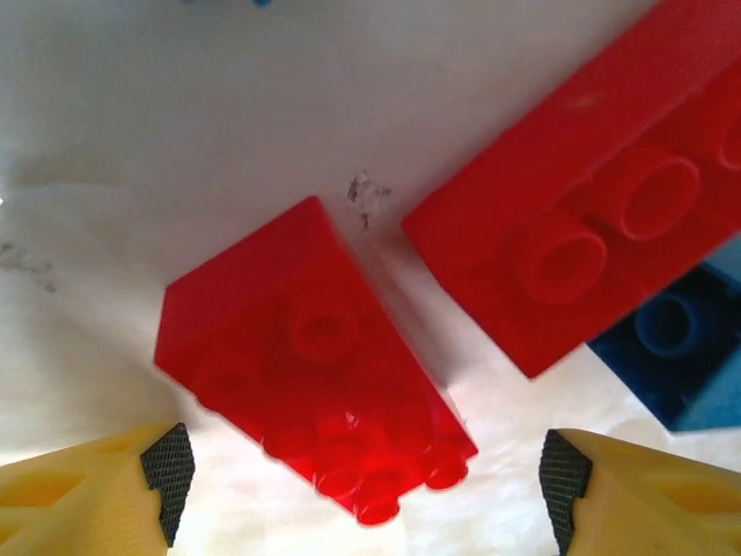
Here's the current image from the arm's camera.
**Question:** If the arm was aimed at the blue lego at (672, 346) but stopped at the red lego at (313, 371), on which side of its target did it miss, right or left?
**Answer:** left

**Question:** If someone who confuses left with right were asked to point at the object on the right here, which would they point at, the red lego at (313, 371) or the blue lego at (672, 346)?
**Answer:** the red lego

